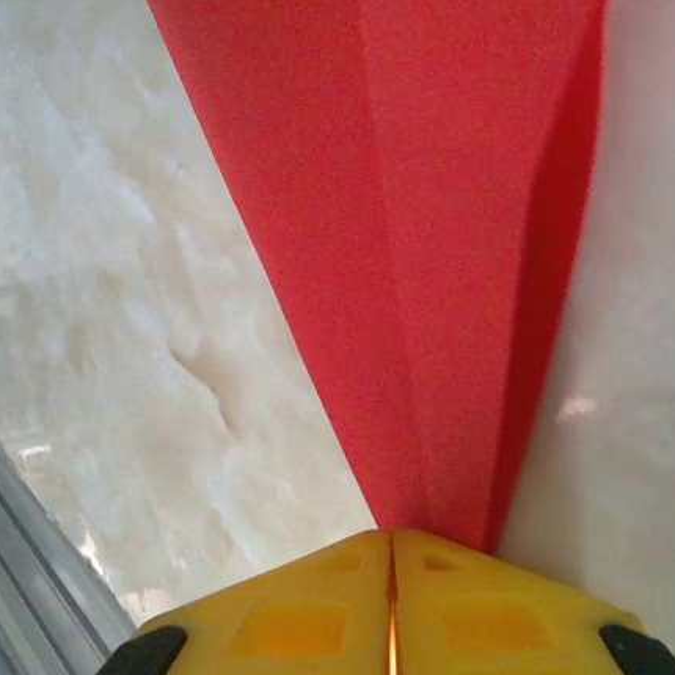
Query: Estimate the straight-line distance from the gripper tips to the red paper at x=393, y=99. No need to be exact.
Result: around 0.07 m
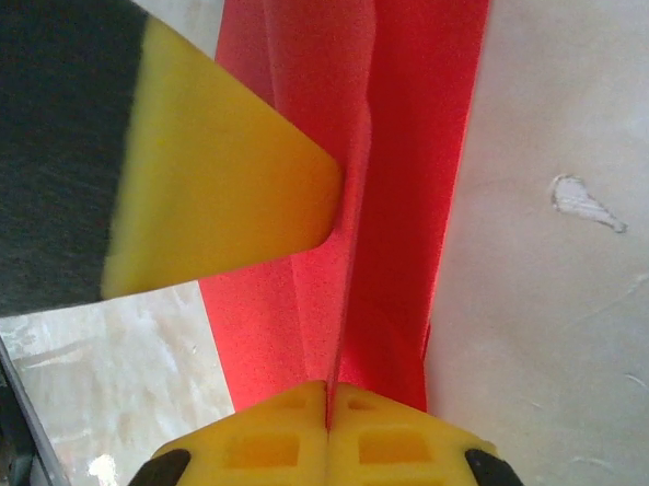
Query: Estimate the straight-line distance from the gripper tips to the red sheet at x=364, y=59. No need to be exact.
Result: around 0.08 m
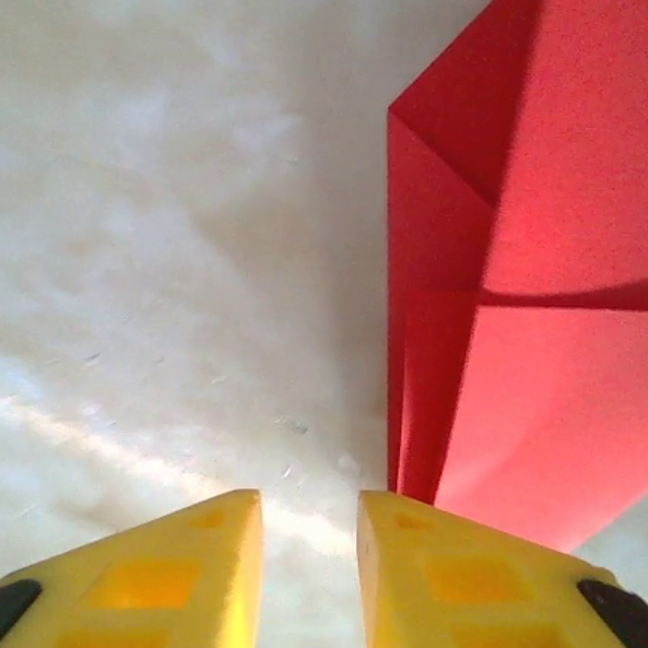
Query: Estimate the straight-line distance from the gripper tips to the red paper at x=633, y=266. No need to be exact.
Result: around 0.09 m
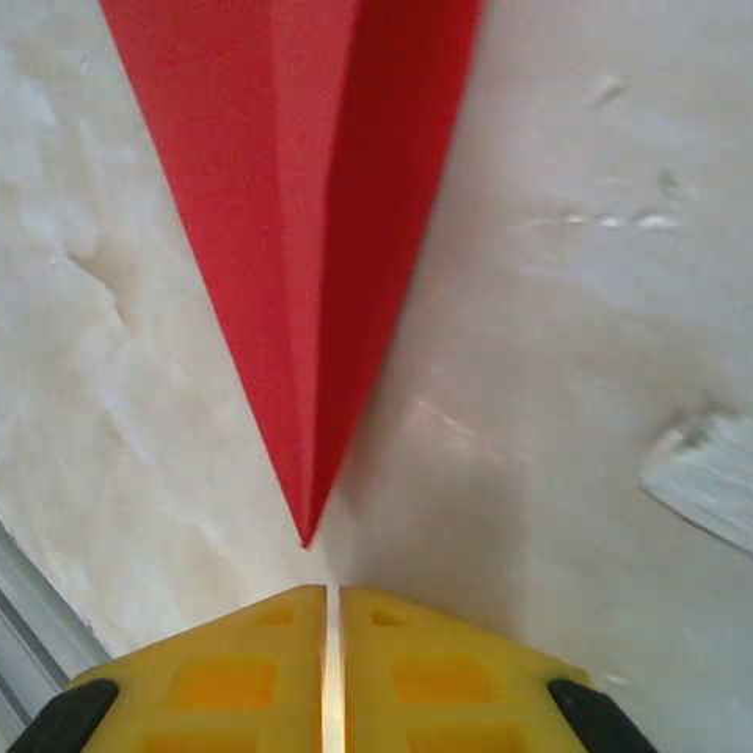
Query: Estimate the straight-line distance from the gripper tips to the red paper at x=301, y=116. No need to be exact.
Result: around 0.07 m
